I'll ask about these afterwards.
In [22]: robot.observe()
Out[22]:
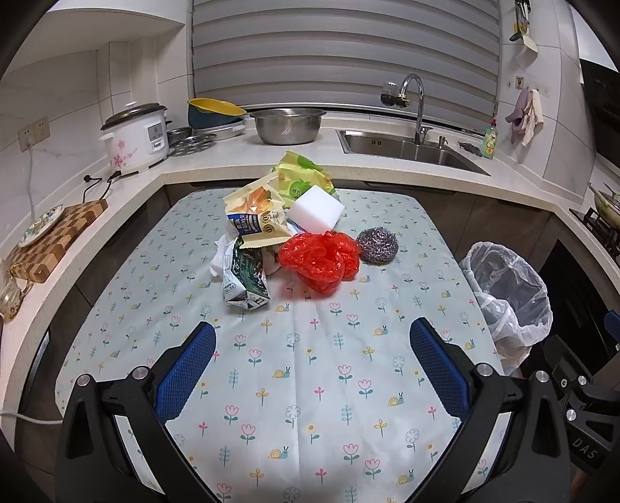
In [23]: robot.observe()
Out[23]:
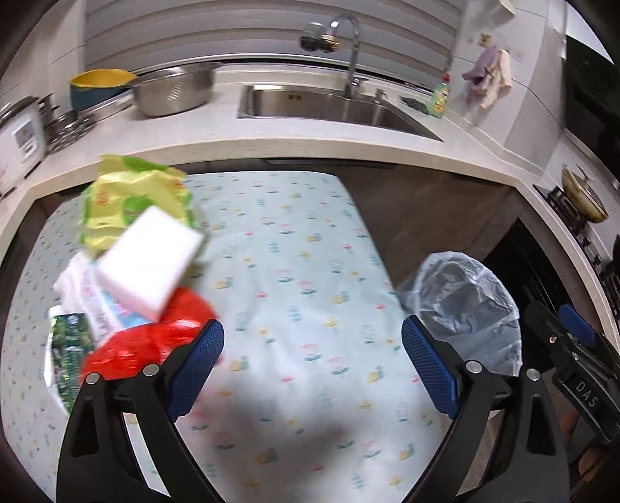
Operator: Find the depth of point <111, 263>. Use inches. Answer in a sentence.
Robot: The depth of point <111, 263> is 5.6 in.
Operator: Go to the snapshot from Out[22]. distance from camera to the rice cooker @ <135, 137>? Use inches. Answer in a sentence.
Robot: The distance between the lens and the rice cooker @ <135, 137> is 21.4 in.
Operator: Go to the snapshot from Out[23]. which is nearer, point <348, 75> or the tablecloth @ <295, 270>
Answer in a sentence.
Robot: Between point <348, 75> and the tablecloth @ <295, 270>, the one more in the foreground is the tablecloth @ <295, 270>.
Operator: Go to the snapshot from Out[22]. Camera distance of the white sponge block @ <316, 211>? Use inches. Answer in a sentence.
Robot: The white sponge block @ <316, 211> appears at a camera distance of 13.9 in.
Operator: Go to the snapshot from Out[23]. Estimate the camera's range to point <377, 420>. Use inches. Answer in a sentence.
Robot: Point <377, 420> lies at roughly 7.3 in from the camera.
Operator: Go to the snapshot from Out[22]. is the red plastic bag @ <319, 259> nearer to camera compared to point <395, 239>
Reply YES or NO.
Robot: YES.
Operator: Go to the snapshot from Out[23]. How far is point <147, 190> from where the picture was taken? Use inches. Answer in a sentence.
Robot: From the lens, point <147, 190> is about 8.5 in away.
